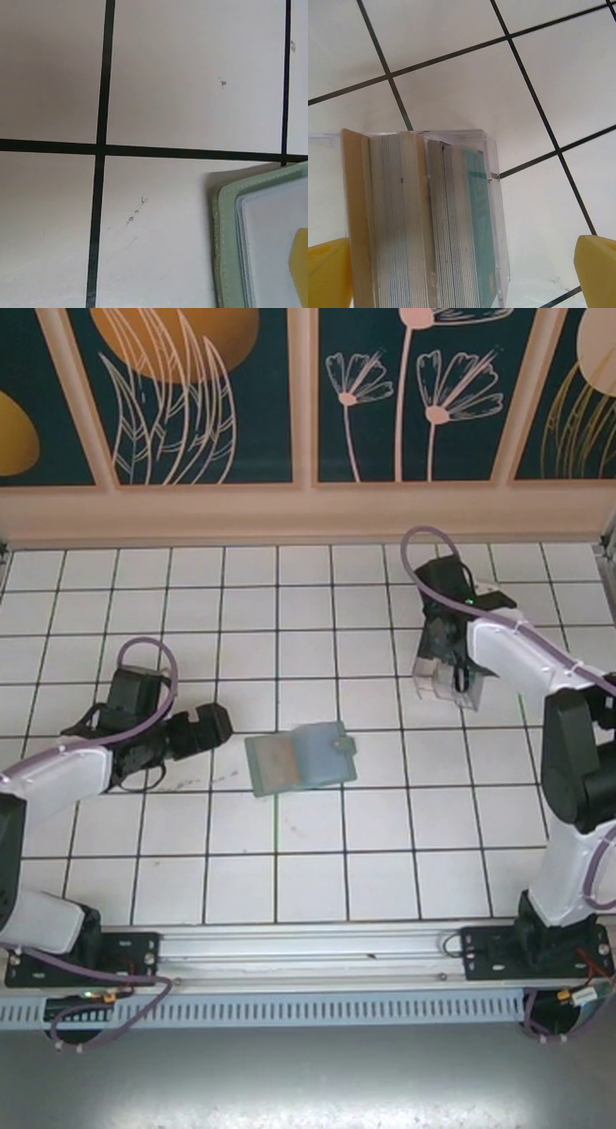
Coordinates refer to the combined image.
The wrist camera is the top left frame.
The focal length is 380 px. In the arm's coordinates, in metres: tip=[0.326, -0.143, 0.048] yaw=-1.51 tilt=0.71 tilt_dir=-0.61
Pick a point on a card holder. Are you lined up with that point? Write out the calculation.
Card holder: at (225, 258)
Where the gripper would land if it went straight down: (53, 215)
Error right in the picture ≈ 0.076 m
Error up in the picture ≈ -0.025 m
Picture right, in the arm's axes = (cos(yaw), sin(yaw)) = (cos(-1.51), sin(-1.51)) = (0.061, -0.998)
Picture up, in the arm's axes = (-sin(yaw), cos(yaw)) = (0.998, 0.061)
Move = error right × picture right + error up × picture up = 0.076 × (0.061, -0.998) + (-0.025) × (0.998, 0.061) = (-0.020, -0.077) m
New position = tip + move = (0.326, -0.143) + (-0.020, -0.077) = (0.306, -0.220) m
Distance to move = √((-0.020)² + (-0.077)²) = 0.080 m
Lined up (within 0.02 m)? 0.080 ≥ 0.02, so no
